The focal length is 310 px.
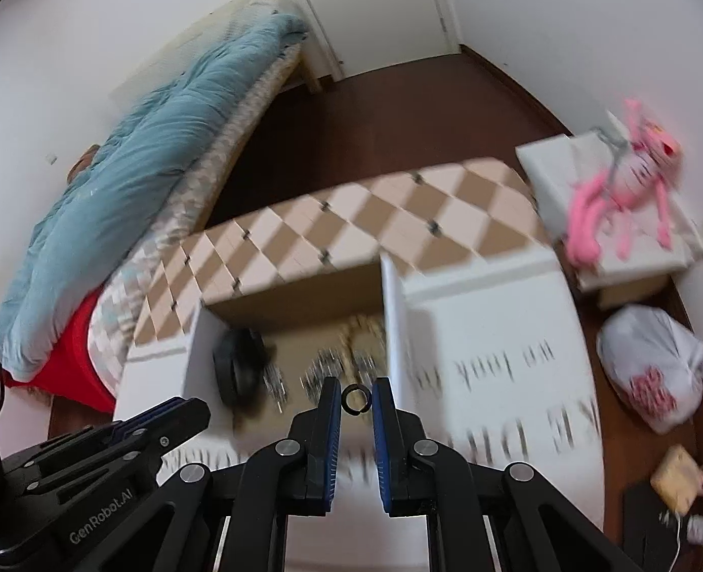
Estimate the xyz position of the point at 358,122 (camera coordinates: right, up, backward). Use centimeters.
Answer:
(3.1, 82.9, -142.9)

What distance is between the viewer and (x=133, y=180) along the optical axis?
490 millimetres

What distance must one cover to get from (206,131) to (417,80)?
4.685ft

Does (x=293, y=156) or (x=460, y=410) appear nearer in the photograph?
(x=460, y=410)

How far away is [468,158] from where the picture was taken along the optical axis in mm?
1033

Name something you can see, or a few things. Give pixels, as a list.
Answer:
- white plastic bag [653, 362]

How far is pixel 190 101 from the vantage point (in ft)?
2.142

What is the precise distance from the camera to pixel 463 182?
33.2 cm

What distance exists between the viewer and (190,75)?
1.332 meters

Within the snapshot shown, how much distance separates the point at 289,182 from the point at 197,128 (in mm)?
689

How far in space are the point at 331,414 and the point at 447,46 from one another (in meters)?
2.426

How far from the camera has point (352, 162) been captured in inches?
48.66

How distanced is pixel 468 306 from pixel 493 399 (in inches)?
3.25

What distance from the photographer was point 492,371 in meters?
0.217

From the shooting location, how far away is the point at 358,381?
0.248 metres

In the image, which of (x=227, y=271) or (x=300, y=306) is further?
(x=227, y=271)

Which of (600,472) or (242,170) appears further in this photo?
(242,170)

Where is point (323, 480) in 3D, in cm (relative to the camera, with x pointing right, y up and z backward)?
(-0.7, -4.8, -6.6)
